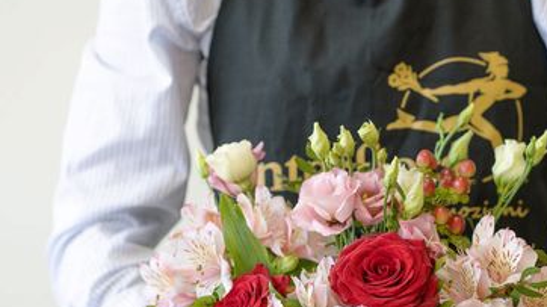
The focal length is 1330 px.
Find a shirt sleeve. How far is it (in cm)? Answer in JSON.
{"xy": [121, 139], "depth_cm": 116.5}
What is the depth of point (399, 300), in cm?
80.7
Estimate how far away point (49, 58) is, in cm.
154.7
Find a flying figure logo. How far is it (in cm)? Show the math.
Pixel: (467, 88)
Edge pixels: (390, 85), (523, 96)
Size in pixels = sqrt((523 - 390)^2 + (96 - 85)^2) = 133 px
True size ≈ 11.6 cm
Depth = focal length * true size / size in pixels = 1330 * 11.6 / 133 = 116.0 cm
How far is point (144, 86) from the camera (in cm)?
116.8
